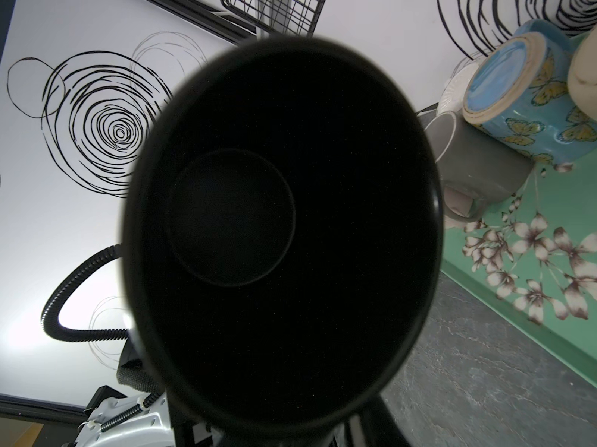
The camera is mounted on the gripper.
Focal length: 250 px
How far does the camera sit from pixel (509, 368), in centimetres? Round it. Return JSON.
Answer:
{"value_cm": 26}
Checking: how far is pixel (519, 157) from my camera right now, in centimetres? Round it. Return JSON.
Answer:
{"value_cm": 29}
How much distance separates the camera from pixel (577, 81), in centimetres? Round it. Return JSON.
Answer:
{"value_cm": 18}
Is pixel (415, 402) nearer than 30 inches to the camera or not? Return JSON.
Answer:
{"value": true}
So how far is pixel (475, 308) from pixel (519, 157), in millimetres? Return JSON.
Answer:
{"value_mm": 183}
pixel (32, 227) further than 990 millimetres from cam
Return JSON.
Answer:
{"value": false}
